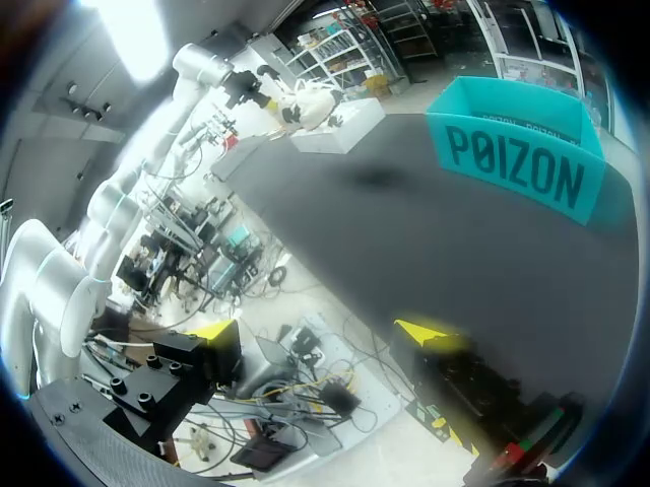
point (280, 193) depth estimate: 87.0 centimeters
distance from point (280, 193) to point (479, 312): 81.0 centimeters
depth reading for point (479, 312): 25.2 centimeters
estimated 3D distance, point (463, 236) to point (277, 146): 138.0 centimeters
point (320, 315) depth: 134.5 centimeters
point-to-point distance point (371, 86)–point (468, 96): 303.1 centimeters
point (277, 146) distance to camera: 139.1 centimeters
camera-to-point (463, 236) distance: 33.4 centimeters
